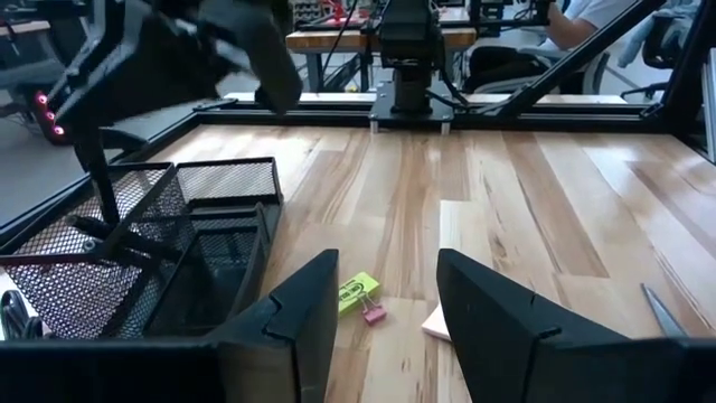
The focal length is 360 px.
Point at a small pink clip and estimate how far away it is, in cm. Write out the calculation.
Pixel: (374, 312)
Edges: (359, 296), (380, 321)
Size in the image = sqrt((380 - 359)^2 + (321 - 296)^2) = 33 px
Actual size: about 2.5 cm
Distance from the camera = focal length * actual size / size in the image = 360 * 2.5 / 33 = 27.3 cm
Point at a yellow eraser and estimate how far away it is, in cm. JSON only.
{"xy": [361, 284], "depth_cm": 28.2}
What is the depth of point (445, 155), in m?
0.480
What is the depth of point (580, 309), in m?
0.259
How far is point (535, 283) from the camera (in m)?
0.282
